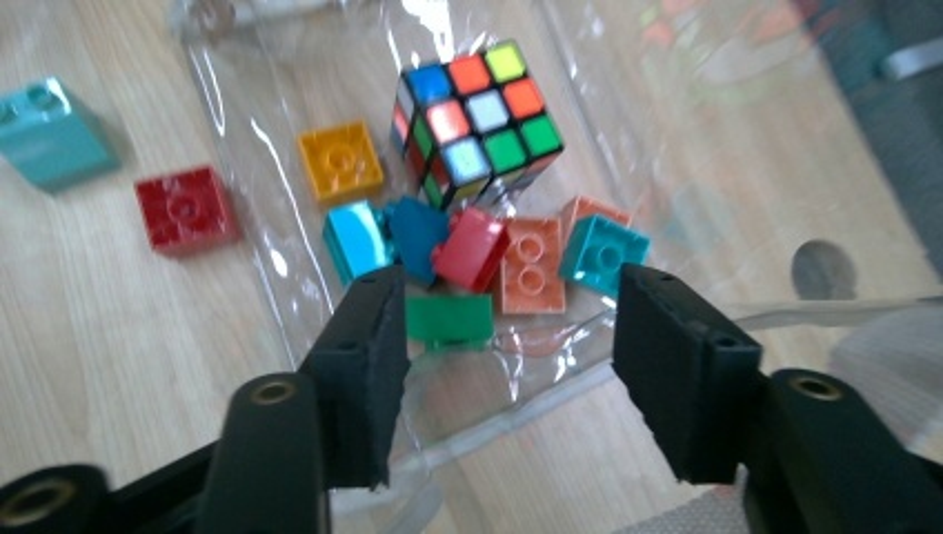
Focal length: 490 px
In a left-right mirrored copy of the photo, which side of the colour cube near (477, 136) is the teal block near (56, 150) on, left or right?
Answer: right
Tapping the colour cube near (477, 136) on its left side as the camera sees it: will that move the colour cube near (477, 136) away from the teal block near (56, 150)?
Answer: yes
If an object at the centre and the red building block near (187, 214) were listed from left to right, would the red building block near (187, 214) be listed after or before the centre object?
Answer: before
